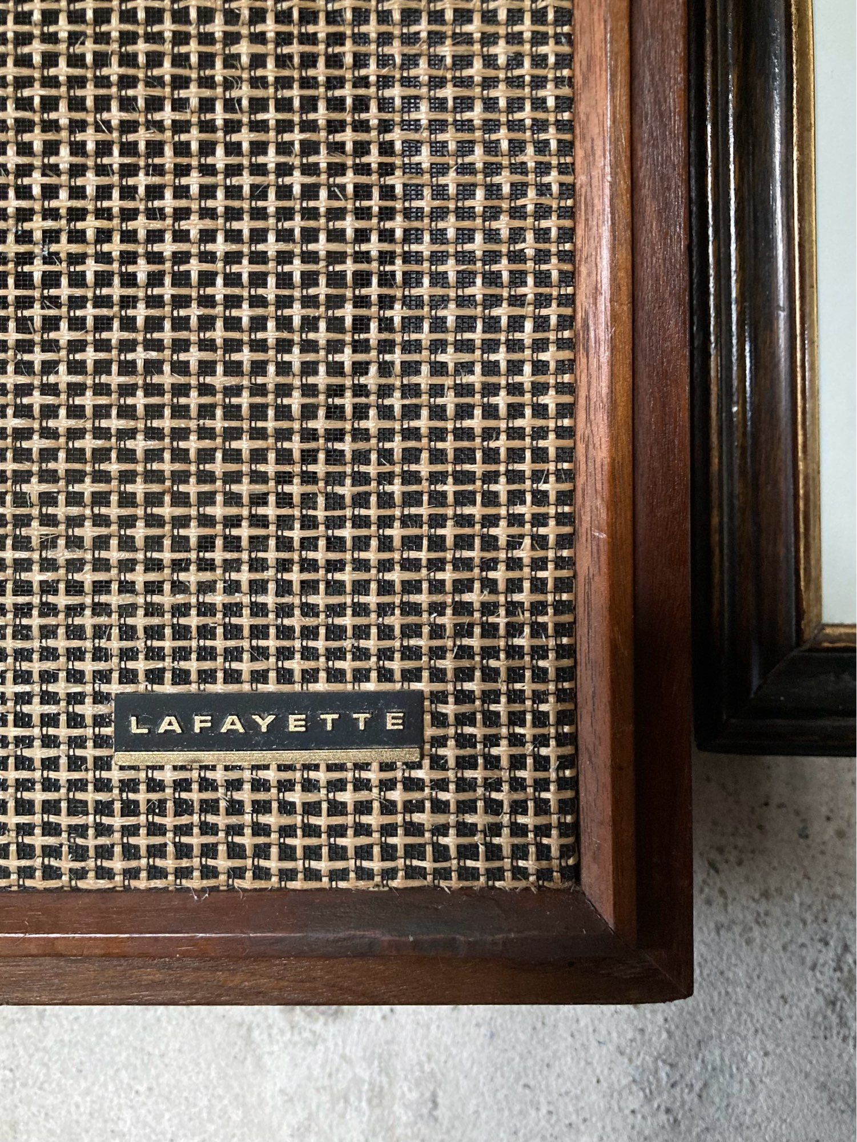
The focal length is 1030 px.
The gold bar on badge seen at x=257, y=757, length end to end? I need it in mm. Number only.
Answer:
65
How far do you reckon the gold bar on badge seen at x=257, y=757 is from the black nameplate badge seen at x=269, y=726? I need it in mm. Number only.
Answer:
7
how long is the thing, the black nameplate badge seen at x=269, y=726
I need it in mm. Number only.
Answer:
65
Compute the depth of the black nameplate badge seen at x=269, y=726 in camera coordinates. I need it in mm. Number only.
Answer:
216
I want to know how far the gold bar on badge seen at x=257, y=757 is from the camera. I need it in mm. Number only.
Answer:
216
